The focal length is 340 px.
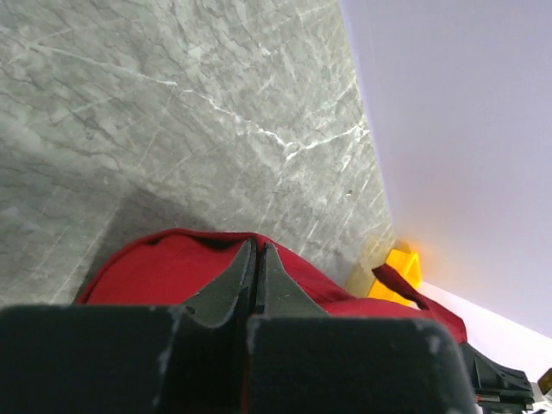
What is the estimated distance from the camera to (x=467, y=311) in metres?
0.957

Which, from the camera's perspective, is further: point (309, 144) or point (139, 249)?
point (309, 144)

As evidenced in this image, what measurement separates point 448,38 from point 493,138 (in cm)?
15.0

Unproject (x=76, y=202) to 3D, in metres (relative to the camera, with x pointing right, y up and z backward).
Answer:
(-0.133, 0.005, -0.224)

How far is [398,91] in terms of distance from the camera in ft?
1.452

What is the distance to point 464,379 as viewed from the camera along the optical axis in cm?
3.1

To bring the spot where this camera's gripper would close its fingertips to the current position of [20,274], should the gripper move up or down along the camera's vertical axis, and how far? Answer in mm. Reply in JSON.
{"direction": "down", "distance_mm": 24}

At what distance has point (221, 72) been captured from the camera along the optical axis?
0.916 feet

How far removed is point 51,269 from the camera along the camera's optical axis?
0.226 meters

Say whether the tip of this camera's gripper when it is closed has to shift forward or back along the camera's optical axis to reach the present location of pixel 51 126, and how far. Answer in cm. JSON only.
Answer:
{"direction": "forward", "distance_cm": 4.9}

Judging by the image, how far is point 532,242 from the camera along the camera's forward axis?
22.06 inches

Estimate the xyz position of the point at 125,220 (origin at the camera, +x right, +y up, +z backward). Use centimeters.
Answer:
(-11.4, -0.9, -25.7)

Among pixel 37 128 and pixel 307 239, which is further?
pixel 307 239

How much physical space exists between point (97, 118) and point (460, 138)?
43.4 centimetres

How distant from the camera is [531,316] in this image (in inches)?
31.93

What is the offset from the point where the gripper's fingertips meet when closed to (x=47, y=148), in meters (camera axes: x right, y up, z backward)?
(-0.131, 0.054, -0.051)

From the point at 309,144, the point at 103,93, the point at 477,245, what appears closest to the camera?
the point at 103,93

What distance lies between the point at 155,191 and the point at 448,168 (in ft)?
1.452

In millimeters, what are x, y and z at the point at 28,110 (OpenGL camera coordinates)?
(-138, 55, -187)

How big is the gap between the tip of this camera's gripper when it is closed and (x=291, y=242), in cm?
31.6

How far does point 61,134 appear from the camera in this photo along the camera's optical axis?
0.668ft

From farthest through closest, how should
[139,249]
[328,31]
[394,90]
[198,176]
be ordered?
[394,90], [328,31], [198,176], [139,249]

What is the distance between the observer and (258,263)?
0.120 metres

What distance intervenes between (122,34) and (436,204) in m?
0.581

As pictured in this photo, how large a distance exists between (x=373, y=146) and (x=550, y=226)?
0.946ft

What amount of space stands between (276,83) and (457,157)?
30.6 cm

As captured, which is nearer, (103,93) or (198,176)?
(103,93)
